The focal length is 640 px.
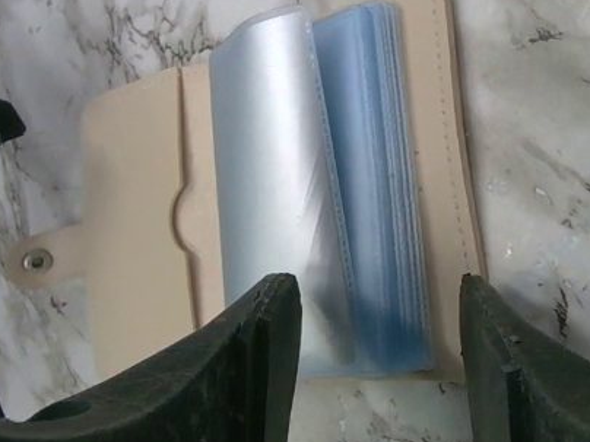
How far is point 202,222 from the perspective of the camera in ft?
0.73

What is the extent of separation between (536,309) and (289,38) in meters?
0.09

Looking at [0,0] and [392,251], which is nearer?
[392,251]

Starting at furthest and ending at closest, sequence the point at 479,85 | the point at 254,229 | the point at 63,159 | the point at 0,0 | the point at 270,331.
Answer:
1. the point at 0,0
2. the point at 63,159
3. the point at 254,229
4. the point at 479,85
5. the point at 270,331

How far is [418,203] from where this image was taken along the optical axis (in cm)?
15.6

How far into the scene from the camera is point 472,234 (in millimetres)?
149

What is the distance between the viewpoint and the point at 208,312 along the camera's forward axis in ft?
0.72

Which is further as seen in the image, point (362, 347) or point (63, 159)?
point (63, 159)

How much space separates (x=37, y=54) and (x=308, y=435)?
227mm

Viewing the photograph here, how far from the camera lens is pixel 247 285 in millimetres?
179

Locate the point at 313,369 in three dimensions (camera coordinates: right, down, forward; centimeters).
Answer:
(0.5, 3.8, 16.5)

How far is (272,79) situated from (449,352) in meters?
0.08

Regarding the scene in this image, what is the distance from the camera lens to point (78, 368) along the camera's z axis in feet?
0.93

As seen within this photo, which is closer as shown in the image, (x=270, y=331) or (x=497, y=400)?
(x=497, y=400)

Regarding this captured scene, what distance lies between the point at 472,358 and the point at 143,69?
0.18 meters

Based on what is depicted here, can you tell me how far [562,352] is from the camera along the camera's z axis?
9.0 cm

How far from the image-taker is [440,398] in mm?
158

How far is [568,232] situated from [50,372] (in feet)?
0.80

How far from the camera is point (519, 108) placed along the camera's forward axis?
0.14 meters

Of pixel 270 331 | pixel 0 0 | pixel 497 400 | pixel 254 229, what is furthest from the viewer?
pixel 0 0

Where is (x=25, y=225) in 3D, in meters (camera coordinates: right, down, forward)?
(-0.124, 0.002, 0.321)

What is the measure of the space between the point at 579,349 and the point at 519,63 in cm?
6.8

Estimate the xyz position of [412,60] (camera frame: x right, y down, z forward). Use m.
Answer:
(0.031, -0.042, 0.161)
